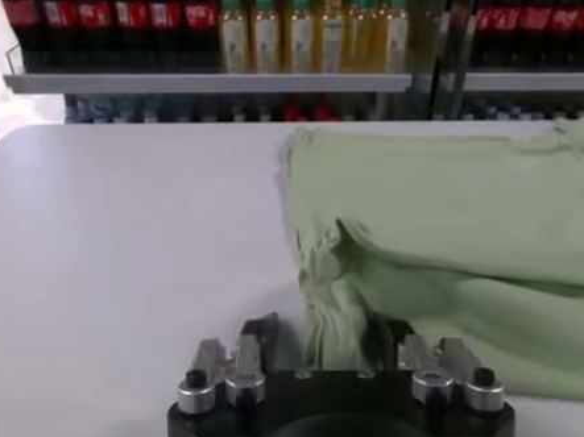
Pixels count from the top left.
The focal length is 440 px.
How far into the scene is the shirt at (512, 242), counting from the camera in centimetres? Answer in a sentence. Its depth is about 28.8 centimetres.
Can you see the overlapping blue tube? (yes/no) No
